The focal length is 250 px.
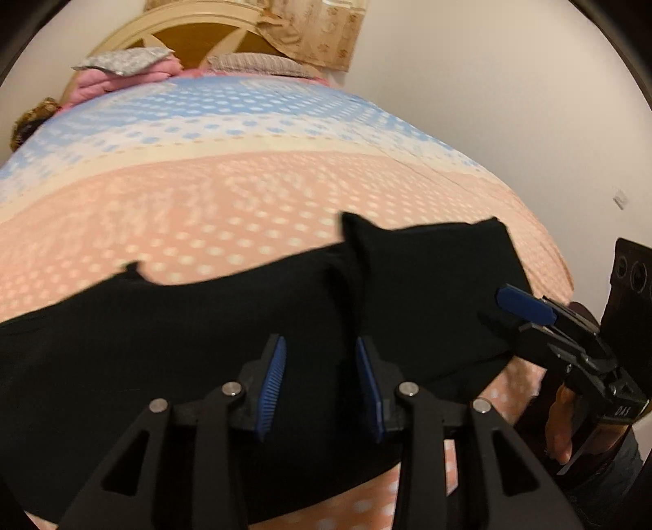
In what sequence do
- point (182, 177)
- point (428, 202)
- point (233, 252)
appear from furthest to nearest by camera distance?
point (428, 202) → point (182, 177) → point (233, 252)

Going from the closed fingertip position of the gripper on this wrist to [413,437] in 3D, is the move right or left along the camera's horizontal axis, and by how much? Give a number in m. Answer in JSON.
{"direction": "right", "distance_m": 0.025}

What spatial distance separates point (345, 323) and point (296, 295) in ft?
0.118

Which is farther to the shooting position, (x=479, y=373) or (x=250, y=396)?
(x=479, y=373)

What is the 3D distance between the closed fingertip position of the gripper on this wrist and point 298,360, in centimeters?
1.6

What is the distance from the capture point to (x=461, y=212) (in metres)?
0.363

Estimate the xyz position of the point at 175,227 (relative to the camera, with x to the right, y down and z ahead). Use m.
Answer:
(-0.134, -0.057, 0.206)

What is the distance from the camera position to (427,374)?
15.1 centimetres

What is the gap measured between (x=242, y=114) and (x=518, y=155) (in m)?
1.492

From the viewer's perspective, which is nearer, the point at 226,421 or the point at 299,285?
the point at 226,421

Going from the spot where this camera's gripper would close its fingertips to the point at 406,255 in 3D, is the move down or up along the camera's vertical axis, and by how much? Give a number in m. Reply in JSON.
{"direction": "up", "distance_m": 0.062}

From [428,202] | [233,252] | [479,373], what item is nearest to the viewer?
[479,373]

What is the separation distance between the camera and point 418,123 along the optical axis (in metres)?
1.615

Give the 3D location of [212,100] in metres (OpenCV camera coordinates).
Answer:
(-0.288, -0.509, 0.507)

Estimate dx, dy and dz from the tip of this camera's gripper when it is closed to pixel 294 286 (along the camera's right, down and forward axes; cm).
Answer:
(-1.6, -3.6, 3.7)

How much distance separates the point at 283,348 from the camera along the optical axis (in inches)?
4.59

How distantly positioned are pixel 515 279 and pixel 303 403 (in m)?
0.265

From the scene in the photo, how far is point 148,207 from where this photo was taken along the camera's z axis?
0.214 metres

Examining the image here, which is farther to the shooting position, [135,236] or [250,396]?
[135,236]

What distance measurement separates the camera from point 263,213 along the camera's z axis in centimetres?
24.0

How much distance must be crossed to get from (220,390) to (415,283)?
162mm

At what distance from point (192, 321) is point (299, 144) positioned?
1.205ft

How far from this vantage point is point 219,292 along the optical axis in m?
0.154

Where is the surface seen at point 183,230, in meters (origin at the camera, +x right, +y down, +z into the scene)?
(-0.125, -0.053, 0.206)

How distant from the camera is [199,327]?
133 mm

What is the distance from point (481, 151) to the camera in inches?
48.49

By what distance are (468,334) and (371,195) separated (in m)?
0.210
